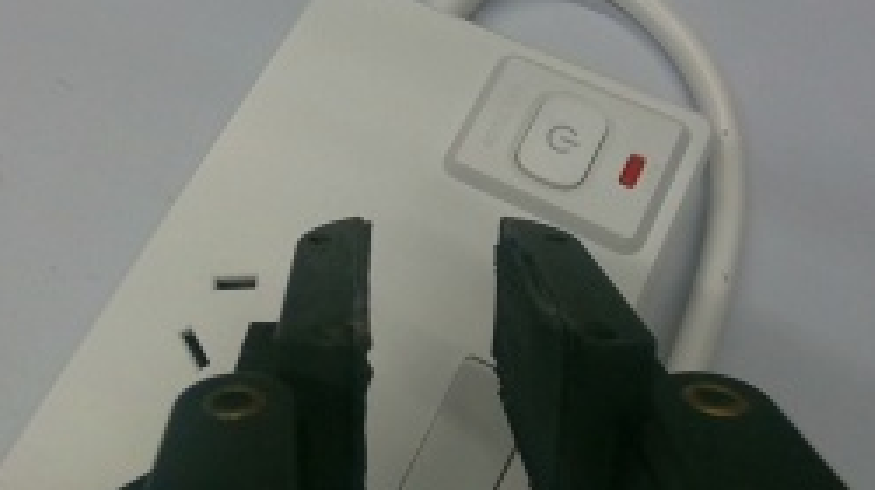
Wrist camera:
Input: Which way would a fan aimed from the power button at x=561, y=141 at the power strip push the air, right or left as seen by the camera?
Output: left
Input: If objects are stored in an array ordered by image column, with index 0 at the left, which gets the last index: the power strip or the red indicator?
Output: the red indicator
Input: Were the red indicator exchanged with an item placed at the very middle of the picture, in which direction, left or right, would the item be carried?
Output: right
